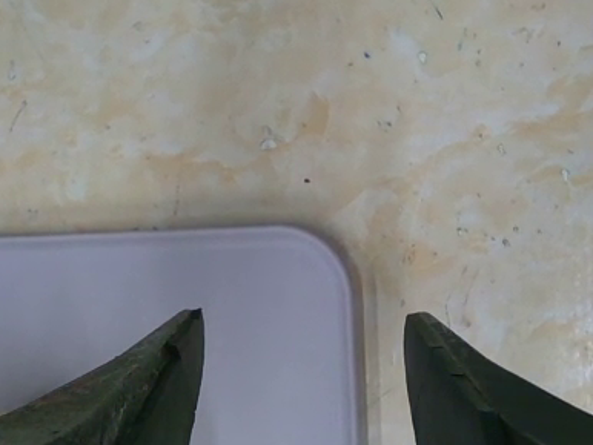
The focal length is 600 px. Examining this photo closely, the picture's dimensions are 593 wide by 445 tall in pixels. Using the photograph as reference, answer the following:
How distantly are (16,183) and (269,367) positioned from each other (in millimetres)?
174

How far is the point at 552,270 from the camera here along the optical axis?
0.264 metres

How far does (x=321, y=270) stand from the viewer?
28.8 cm

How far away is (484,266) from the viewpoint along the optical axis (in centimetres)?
27.1

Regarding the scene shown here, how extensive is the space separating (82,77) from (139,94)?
35 millimetres

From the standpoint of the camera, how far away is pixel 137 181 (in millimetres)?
317

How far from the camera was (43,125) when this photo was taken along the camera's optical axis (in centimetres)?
33.2

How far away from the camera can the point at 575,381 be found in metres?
0.259

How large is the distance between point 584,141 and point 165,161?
0.661 ft

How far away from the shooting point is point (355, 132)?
0.946 feet

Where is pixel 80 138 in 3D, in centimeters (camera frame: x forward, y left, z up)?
(32.6, 11.5, 4.4)

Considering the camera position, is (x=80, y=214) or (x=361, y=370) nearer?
(x=361, y=370)

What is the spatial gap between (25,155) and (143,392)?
276 millimetres

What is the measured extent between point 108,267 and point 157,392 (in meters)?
0.226

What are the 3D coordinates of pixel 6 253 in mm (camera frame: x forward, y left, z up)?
(333, 158, -17)

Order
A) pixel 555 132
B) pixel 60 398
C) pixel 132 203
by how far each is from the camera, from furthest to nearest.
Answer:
pixel 132 203 → pixel 555 132 → pixel 60 398

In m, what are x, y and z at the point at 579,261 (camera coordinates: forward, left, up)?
(0.261, -0.126, -0.017)

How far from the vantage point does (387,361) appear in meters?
0.281

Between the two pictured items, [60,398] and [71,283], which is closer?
[60,398]

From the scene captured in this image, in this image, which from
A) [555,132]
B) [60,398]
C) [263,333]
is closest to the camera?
[60,398]

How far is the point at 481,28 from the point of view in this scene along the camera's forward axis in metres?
0.275

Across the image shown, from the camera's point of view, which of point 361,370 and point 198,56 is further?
point 198,56

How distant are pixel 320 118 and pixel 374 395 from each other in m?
0.135
